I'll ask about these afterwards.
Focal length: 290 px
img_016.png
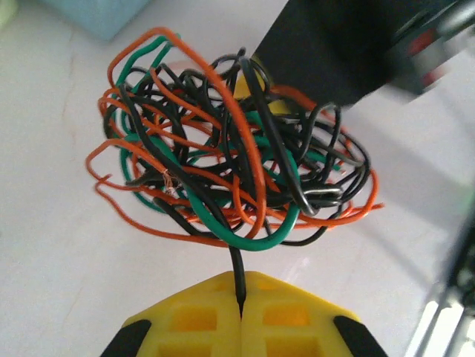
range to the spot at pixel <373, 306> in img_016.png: 27.7 cm
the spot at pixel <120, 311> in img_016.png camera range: 20.9 cm
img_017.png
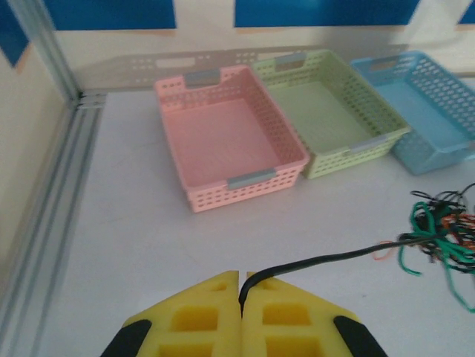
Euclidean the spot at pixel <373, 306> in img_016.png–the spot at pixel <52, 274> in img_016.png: 27.6 cm
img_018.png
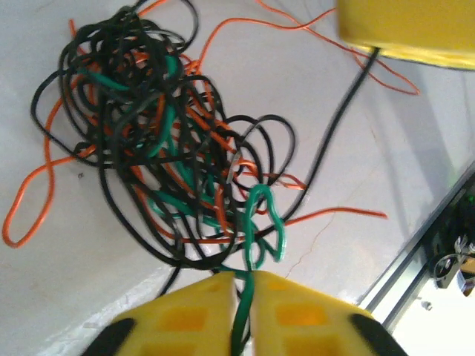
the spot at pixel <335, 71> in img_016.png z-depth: 13.5 cm
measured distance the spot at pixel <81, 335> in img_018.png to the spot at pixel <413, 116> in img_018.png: 34.0 cm
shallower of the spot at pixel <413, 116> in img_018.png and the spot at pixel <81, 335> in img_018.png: the spot at pixel <81, 335> in img_018.png
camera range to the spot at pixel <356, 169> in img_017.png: 57.3 cm
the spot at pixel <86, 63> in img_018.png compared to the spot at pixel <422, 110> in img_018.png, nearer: the spot at pixel <86, 63> in img_018.png
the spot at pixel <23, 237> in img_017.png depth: 47.8 cm
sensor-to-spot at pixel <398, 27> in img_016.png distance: 10.7 cm
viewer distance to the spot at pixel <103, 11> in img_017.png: 58.6 cm
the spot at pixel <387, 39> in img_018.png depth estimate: 7.5 cm
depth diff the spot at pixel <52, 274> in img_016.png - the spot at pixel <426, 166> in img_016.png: -14.3 cm
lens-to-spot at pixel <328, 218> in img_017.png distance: 50.5 cm
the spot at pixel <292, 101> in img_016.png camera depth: 14.5 cm
